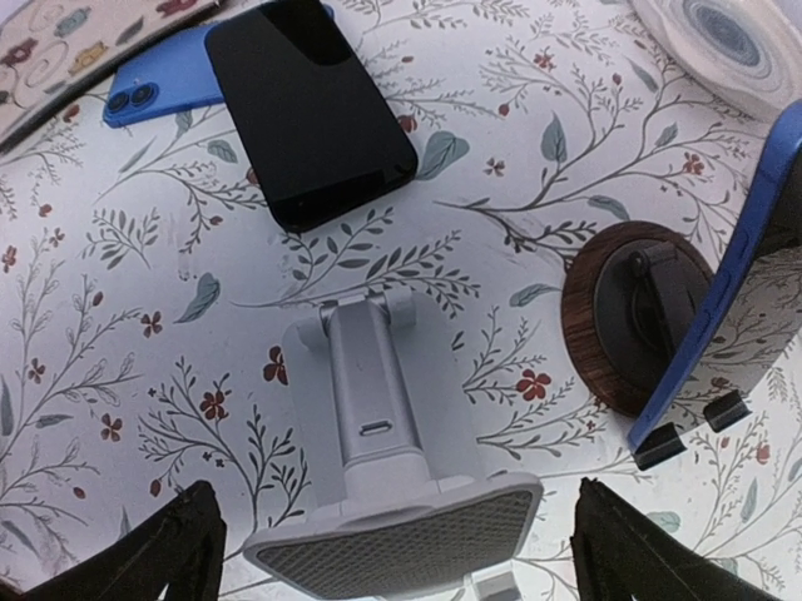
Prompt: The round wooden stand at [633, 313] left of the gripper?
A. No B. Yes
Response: A

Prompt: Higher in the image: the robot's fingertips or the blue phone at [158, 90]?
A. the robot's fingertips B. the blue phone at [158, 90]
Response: B

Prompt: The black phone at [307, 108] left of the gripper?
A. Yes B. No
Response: A

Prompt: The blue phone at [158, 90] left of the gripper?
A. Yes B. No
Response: A

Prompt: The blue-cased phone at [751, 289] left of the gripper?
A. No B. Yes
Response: A

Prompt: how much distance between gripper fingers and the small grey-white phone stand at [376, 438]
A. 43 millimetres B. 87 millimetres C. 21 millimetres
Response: C

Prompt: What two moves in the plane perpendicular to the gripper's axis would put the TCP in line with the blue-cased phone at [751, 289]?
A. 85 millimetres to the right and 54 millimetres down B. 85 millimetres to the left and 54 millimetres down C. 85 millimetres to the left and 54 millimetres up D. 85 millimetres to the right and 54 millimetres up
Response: D

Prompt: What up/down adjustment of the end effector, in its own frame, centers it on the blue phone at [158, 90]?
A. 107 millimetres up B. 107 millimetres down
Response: A

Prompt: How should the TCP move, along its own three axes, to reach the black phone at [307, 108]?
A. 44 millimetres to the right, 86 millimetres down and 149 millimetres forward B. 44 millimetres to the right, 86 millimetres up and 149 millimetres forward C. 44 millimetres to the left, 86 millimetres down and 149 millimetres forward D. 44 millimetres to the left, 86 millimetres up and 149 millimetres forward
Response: D

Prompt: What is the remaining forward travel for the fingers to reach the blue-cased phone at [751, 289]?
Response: 9 millimetres.

